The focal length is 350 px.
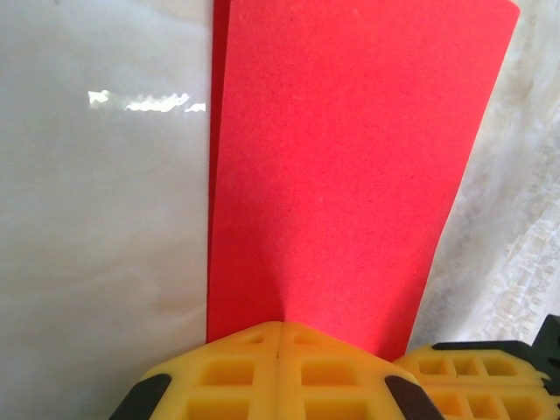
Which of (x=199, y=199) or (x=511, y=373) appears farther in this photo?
(x=511, y=373)

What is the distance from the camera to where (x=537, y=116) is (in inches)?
5.09

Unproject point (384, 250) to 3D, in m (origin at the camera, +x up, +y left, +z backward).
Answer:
(-0.011, -0.031, -0.096)

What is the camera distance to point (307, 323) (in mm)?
89

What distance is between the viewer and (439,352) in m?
0.129

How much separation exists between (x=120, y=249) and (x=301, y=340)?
0.157ft

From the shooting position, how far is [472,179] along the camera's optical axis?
0.117 m

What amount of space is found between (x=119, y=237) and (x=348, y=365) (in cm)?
5.0

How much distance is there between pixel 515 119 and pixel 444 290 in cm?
6.9

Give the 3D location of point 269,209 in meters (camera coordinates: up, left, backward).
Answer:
(0.001, 0.001, -0.067)

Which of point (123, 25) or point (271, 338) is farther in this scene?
point (271, 338)

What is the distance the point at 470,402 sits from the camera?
10.6 centimetres

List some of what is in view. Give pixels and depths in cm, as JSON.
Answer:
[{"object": "red sheet", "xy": [350, 157], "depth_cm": 7.5}]

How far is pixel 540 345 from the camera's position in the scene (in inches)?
4.92

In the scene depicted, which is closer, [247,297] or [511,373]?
[247,297]

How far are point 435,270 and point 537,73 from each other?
0.076 metres

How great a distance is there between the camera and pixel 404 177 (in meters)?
0.089

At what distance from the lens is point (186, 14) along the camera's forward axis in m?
0.045
